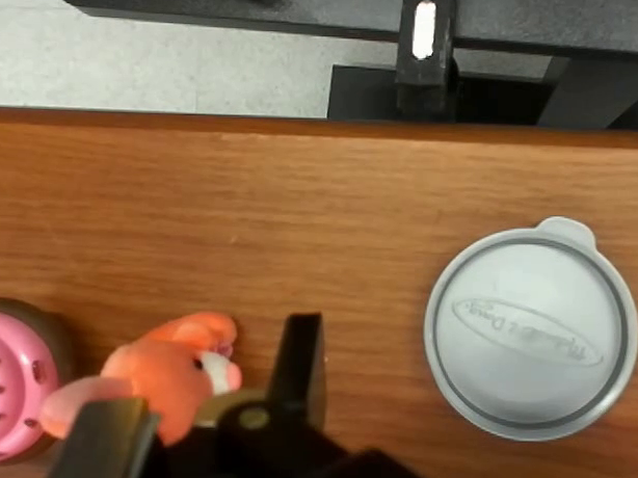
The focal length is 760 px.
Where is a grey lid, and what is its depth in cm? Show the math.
Pixel: (529, 310)
Endpoints: (471, 244), (590, 422)
Apparent size = √((590 − 471)² + (422 − 244)²) = 214 px
True size ≈ 6.8 cm
Distance = focal length × true size / apparent size = 760 × 6.8 / 214 = 24.1 cm
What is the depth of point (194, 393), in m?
0.210
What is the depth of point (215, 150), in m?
0.264
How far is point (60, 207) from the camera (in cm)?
26.9
